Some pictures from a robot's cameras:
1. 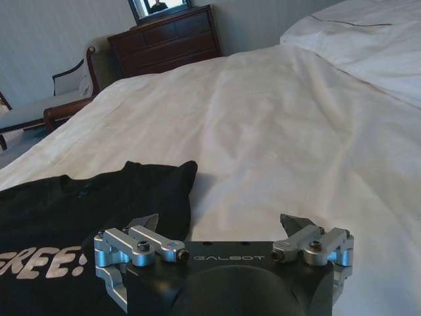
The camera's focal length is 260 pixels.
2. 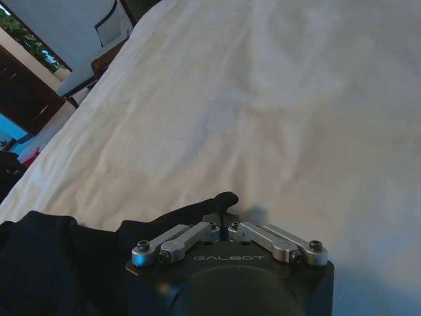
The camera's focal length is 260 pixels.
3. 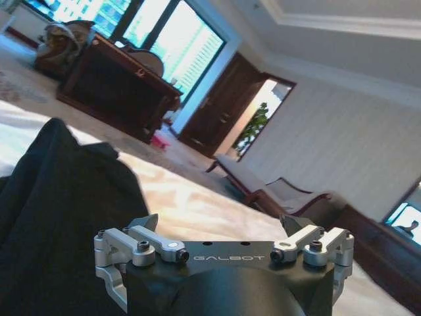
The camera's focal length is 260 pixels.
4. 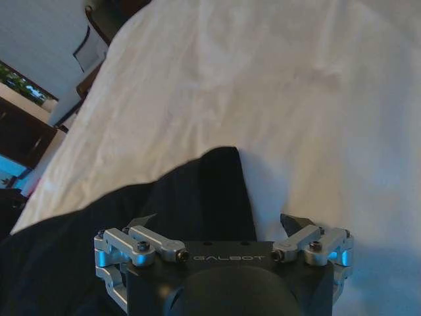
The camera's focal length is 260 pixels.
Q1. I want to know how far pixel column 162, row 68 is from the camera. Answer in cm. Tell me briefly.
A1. 58 cm.

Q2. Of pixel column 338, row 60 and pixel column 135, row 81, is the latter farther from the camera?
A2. yes

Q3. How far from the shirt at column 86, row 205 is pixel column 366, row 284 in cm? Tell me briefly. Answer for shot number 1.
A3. Roughly 42 cm in a straight line.

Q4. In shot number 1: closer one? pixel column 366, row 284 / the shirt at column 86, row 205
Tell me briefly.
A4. That would be pixel column 366, row 284.

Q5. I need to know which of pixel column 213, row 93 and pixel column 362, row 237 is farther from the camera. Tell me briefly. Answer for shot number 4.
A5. Pixel column 213, row 93 is the farther one.

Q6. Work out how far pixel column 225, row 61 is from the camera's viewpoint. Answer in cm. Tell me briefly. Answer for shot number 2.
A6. Around 42 cm.

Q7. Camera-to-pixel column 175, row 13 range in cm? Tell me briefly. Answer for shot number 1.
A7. 274 cm from the camera.

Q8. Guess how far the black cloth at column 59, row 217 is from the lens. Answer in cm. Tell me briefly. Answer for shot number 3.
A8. I'd say 28 cm.

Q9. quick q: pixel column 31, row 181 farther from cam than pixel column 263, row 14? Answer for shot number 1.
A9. no

